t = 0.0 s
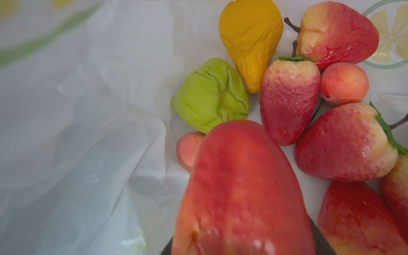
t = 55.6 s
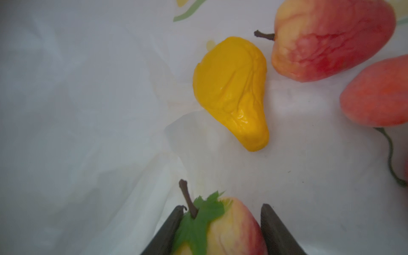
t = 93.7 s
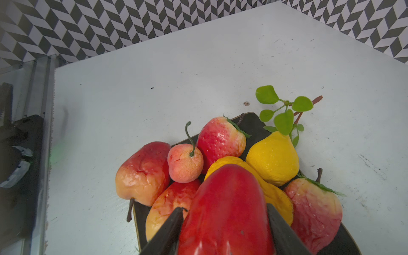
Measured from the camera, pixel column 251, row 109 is 0.258 meters away.
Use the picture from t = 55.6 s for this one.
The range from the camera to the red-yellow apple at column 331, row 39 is 0.084 meters.
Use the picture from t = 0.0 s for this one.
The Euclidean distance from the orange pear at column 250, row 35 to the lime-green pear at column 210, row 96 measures 0.063 meters.
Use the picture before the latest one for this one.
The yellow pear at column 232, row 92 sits 0.112 meters from the camera.
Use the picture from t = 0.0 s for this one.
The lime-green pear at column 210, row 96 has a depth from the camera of 0.153 meters.
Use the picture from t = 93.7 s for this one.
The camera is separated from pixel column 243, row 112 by 0.255 meters.
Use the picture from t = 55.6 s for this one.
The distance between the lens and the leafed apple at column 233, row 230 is 0.072 meters.
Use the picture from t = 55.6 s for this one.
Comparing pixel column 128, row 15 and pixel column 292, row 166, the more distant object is pixel column 128, row 15.
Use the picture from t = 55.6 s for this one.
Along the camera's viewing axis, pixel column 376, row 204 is 0.099 meters out.
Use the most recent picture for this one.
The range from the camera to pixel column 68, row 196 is 0.194 meters.
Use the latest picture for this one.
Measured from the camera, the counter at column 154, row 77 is 0.317 meters away.
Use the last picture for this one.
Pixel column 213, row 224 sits 0.064 meters from the camera.
